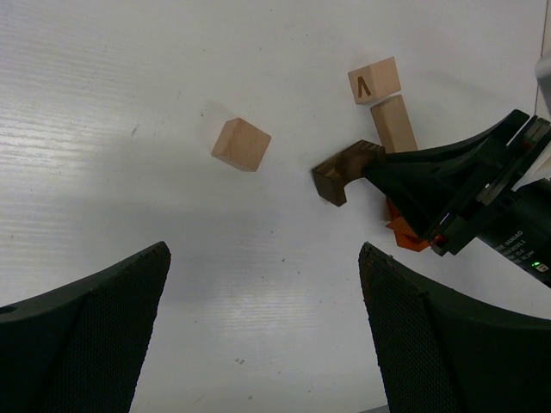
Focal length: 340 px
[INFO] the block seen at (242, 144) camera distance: 9.6 inches
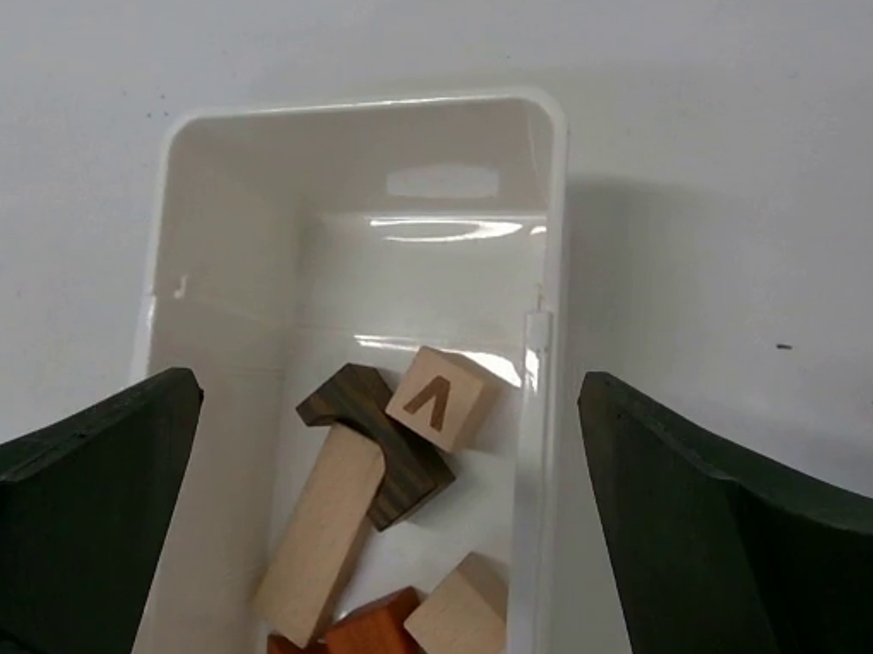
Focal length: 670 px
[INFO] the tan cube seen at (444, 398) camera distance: 9.9 inches
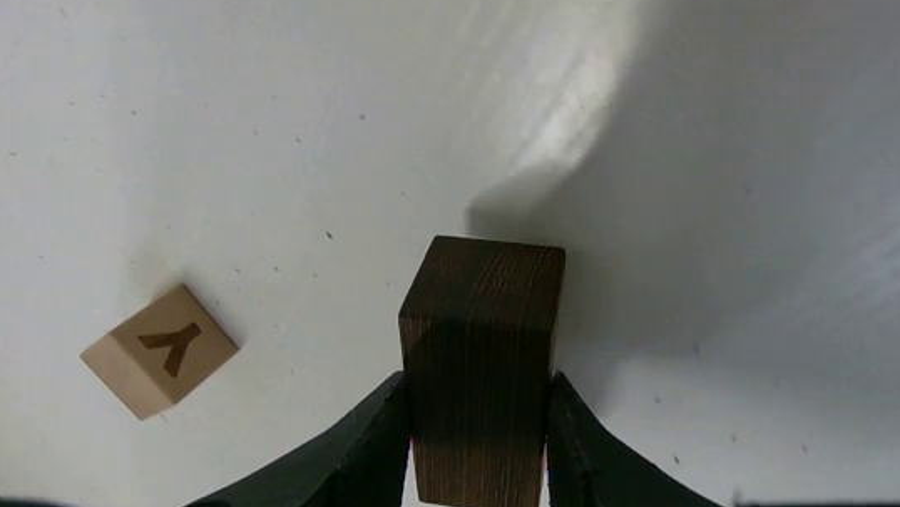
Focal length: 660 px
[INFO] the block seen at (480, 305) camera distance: 5.0 inches
